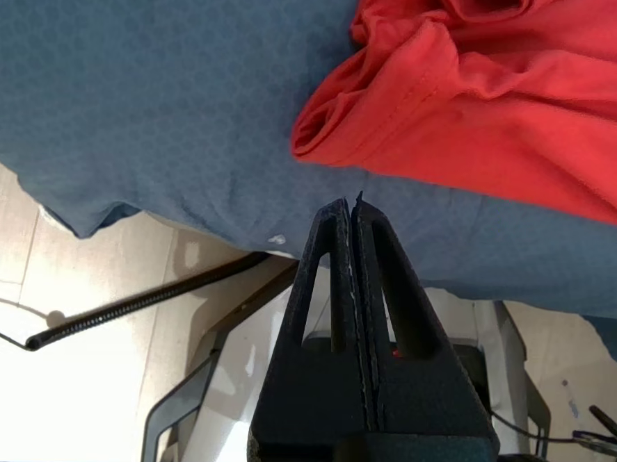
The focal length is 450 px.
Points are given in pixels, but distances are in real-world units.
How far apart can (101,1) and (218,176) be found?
9.0 cm

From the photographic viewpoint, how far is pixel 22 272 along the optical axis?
708mm

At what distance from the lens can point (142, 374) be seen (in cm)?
77.2

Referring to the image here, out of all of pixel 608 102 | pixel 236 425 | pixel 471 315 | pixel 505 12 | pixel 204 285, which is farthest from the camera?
pixel 204 285

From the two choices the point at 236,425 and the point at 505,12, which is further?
the point at 236,425

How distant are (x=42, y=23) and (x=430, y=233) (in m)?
0.22

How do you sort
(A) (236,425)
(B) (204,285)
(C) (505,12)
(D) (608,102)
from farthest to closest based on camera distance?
(B) (204,285) → (A) (236,425) → (D) (608,102) → (C) (505,12)

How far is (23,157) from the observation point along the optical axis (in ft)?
0.79

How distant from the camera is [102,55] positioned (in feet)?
0.64

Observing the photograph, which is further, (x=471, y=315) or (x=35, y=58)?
(x=471, y=315)

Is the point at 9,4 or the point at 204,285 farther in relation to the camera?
the point at 204,285

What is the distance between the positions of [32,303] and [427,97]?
74.9cm

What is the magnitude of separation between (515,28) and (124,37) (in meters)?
0.18

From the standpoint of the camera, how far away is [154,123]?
212mm

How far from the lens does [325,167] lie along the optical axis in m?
0.23

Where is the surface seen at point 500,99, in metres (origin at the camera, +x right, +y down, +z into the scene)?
(0.087, -0.060, 0.202)

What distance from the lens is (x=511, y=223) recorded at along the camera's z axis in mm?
265

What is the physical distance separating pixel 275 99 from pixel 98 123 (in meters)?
0.09

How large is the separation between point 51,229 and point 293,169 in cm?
63.1

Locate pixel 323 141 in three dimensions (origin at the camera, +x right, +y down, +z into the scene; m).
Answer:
(0.006, -0.038, 0.191)

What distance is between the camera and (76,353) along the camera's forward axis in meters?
0.74

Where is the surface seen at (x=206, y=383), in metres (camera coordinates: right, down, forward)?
(-0.121, 0.182, 0.534)

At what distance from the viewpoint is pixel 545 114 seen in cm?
20.8
